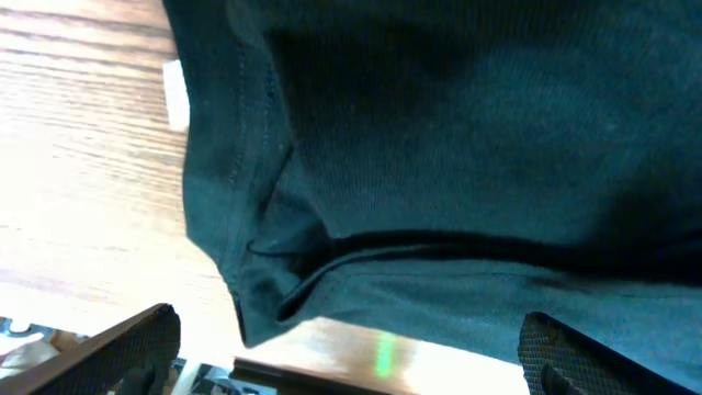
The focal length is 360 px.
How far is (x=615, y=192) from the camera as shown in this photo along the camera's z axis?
10.5 centimetres

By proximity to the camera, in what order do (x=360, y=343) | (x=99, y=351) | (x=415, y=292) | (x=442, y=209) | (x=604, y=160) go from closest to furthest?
(x=99, y=351)
(x=604, y=160)
(x=442, y=209)
(x=415, y=292)
(x=360, y=343)

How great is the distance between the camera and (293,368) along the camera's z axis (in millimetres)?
345

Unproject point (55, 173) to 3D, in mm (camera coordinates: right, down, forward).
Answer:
(-138, -11, 164)

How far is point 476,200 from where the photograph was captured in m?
0.115

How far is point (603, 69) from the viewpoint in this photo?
7.9cm

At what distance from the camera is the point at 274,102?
0.104m

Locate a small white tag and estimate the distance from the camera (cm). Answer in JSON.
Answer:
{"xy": [173, 93], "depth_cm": 11.2}

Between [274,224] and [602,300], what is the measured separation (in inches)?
5.08

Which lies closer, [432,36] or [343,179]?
[432,36]

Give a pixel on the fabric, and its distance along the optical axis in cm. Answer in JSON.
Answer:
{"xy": [461, 143], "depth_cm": 10.0}

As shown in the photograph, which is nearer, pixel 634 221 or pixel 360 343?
pixel 634 221

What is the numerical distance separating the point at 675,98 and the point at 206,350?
409 mm

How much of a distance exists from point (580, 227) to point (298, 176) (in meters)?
0.095

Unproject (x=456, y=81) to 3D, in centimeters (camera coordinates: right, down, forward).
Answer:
(2.6, -2.9, 8.8)

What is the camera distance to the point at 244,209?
0.460ft

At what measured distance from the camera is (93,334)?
425 mm

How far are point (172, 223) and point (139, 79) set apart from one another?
8.6 centimetres

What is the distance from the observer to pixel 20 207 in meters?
0.200
